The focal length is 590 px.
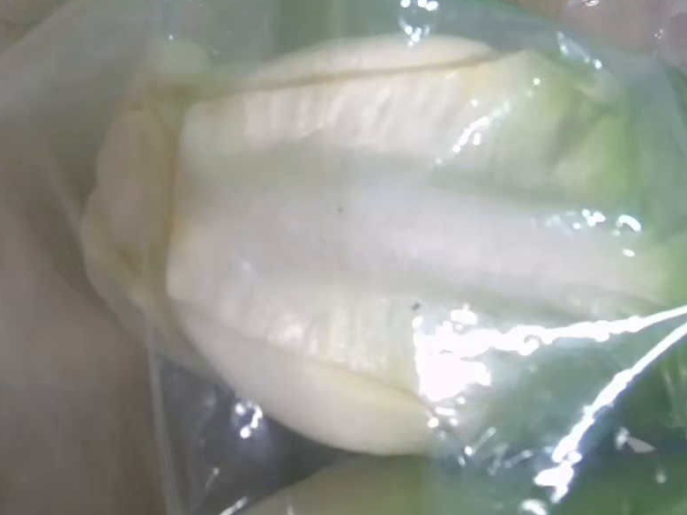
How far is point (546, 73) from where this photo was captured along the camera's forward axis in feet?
0.339

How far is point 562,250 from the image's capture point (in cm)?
10.7

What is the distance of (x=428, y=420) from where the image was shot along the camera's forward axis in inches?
3.96

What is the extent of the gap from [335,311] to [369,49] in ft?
0.125

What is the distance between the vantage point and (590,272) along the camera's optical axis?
0.363 ft

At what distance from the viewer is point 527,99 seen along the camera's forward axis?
0.331ft

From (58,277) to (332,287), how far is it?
0.199 feet

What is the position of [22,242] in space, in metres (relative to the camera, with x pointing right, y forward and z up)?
(-0.063, 0.111, 0.003)

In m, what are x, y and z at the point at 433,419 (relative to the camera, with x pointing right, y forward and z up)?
(0.015, 0.101, -0.025)

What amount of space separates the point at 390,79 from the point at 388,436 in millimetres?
54

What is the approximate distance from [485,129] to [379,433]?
1.96 inches

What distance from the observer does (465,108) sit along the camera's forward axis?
0.314 feet

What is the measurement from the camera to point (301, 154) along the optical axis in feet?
0.291

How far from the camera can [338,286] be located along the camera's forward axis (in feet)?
0.301

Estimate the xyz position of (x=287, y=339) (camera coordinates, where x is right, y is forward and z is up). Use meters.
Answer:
(-0.009, 0.090, -0.012)

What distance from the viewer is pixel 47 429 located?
0.363ft
